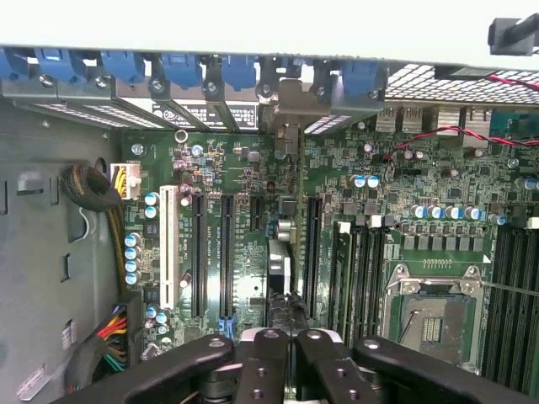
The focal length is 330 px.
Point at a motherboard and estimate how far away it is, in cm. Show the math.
Position in the image: (376, 231)
Edge pixels: (125, 226), (496, 251)
Size in pixels = sqrt((496 - 125)^2 + (251 - 226)^2) = 372 px
Real size ≈ 27.4 cm
Distance from the camera = focal length * real size / size in pixels = 330 * 27.4 / 372 = 24.3 cm
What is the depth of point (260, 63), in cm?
11.9
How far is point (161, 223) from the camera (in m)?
0.223
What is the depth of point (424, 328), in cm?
25.0
